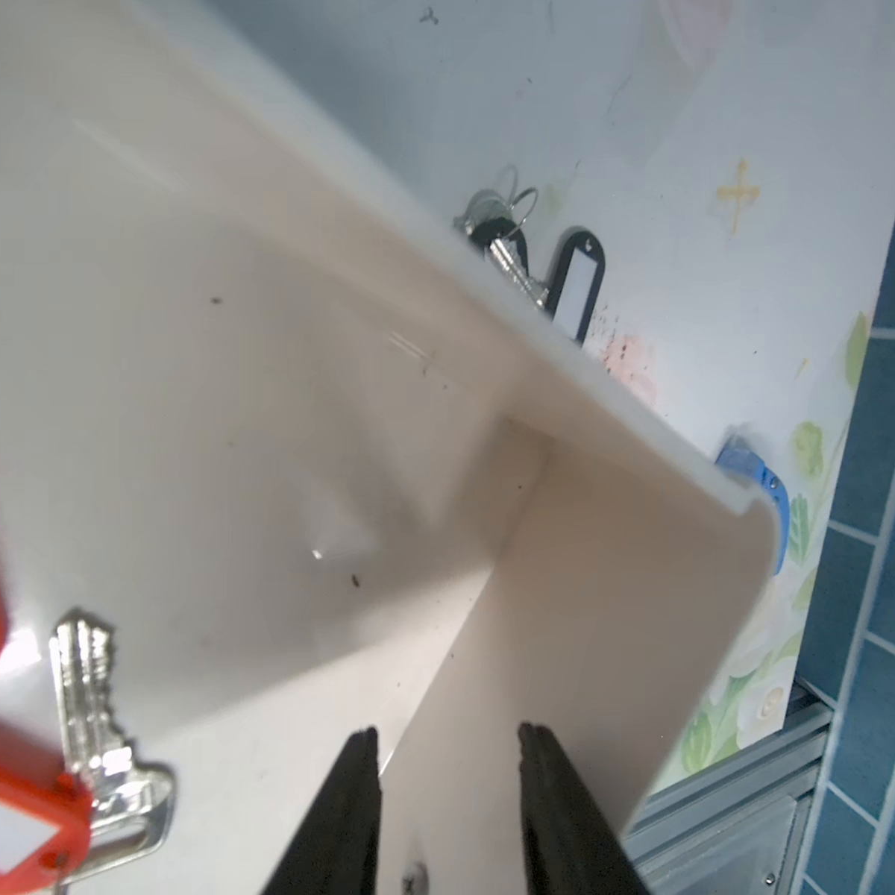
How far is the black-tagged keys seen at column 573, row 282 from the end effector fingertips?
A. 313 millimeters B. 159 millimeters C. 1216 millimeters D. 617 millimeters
B
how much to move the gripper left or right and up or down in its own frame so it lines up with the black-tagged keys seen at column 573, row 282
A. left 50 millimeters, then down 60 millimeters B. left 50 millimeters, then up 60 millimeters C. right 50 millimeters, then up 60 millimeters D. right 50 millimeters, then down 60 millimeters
C
